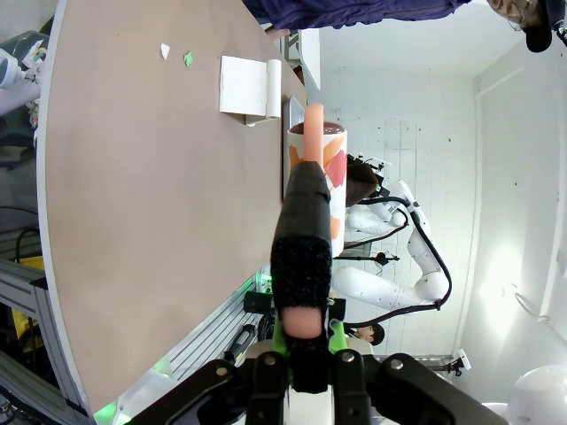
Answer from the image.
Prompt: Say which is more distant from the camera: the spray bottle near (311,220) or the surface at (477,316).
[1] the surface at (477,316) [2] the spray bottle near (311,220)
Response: [1]

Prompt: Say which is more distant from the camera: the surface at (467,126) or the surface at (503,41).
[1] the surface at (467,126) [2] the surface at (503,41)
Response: [1]

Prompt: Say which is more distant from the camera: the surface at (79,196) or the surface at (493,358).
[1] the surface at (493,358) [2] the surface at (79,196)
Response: [1]

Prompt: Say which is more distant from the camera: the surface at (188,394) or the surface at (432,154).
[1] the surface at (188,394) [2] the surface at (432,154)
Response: [2]

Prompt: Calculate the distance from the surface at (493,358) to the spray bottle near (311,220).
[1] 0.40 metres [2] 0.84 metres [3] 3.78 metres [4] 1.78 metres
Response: [3]

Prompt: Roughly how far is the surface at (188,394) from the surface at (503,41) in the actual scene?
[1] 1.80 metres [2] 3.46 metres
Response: [2]

